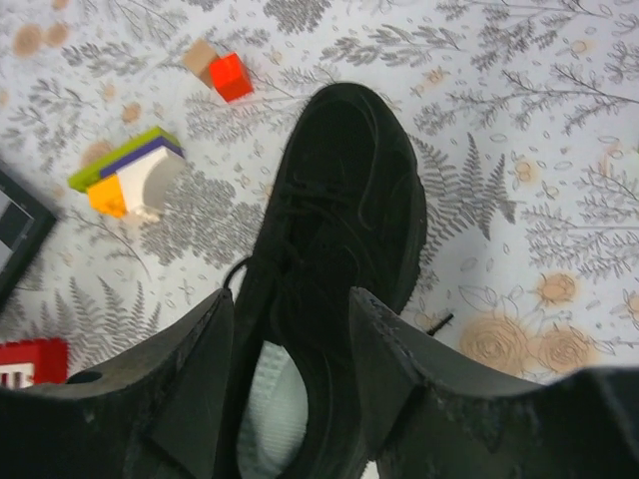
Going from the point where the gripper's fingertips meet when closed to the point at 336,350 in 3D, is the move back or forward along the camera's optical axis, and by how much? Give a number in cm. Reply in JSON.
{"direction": "forward", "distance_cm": 8.8}

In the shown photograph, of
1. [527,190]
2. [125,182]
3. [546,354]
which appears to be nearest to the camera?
[546,354]

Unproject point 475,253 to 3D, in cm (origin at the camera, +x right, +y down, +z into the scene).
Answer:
(10.6, 1.0, 30.2)

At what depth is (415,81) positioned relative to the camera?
33.3cm

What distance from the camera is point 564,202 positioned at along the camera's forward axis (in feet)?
0.968

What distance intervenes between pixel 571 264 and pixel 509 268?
0.037 meters

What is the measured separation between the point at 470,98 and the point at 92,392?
0.323 meters

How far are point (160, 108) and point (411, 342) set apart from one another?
362 mm

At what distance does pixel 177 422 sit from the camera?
0.255ft

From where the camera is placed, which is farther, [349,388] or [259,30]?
[259,30]

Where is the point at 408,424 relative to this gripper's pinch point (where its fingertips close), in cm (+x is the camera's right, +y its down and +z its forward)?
(2.6, 1.2, -7.3)

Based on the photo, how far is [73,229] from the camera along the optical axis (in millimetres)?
385

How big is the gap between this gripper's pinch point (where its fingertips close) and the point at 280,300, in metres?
0.092

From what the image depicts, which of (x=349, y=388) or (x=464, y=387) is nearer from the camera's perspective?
(x=464, y=387)

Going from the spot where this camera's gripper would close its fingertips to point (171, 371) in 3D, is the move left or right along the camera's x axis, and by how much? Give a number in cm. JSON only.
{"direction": "left", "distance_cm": 1.8}

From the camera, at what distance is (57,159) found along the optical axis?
15.89 inches

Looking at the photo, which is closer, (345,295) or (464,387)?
(464,387)

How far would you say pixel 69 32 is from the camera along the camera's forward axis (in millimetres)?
430

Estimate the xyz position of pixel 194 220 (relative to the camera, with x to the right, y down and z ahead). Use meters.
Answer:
(-0.106, -0.016, 0.357)

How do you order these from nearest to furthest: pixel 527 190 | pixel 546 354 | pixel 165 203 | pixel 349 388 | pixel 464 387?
pixel 464 387
pixel 349 388
pixel 546 354
pixel 527 190
pixel 165 203

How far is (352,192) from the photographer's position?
0.846 ft

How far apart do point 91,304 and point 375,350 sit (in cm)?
34.1

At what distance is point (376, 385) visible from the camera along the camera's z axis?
4.09 inches

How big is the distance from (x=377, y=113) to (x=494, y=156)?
0.095 meters

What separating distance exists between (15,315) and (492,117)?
1.454 ft

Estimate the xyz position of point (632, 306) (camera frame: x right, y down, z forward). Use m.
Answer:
(0.192, 0.042, 0.276)

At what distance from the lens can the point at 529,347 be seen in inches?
11.20
